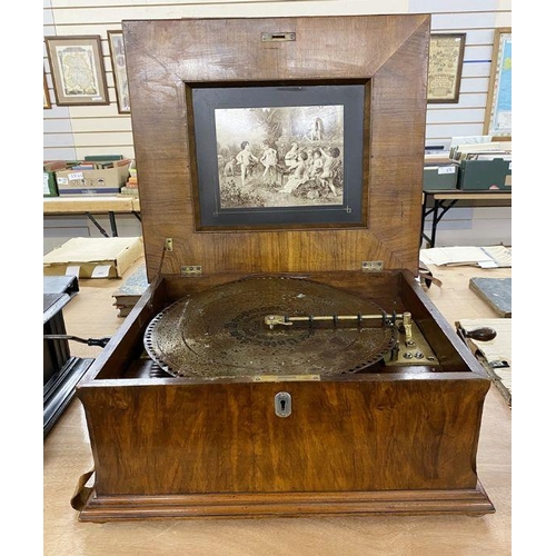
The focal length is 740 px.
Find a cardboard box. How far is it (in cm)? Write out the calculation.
Position in the image: (93, 257)
Endpoints: (42, 264), (144, 251)
Apparent size = sqrt((144 - 42)^2 + (264 - 251)^2) = 103 px
Physical size: about 22.9 cm
Distance from the camera = focal length * physical size / apparent size = 740 * 22.9 / 103 = 164.5 cm
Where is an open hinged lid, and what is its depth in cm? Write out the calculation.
Position in the image: (256, 128)
Endpoints: (136, 141), (423, 141)
Apparent size = 423 - 136 = 287 px
Physical size: about 48.0 cm
Distance from the camera = focal length * physical size / apparent size = 740 * 48.0 / 287 = 123.8 cm
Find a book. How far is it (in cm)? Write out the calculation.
Position in the image: (130, 291)
Endpoints: (118, 315), (145, 267)
Apparent size = sqrt((145 - 118)^2 + (315 - 267)^2) = 55 px
Physical size: about 10.5 cm
Distance from the camera = focal length * physical size / apparent size = 740 * 10.5 / 55 = 141.3 cm
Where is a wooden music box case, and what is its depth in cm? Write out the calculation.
Position in the image: (284, 286)
Endpoints: (275, 19), (284, 513)
Apparent size = sqrt((284 - 275)^2 + (513 - 19)^2) = 494 px
Physical size: about 79.1 cm
Distance from the camera = focal length * physical size / apparent size = 740 * 79.1 / 494 = 118.5 cm
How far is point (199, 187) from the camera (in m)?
1.269
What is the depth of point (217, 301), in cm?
118.6
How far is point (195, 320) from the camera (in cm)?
112.5
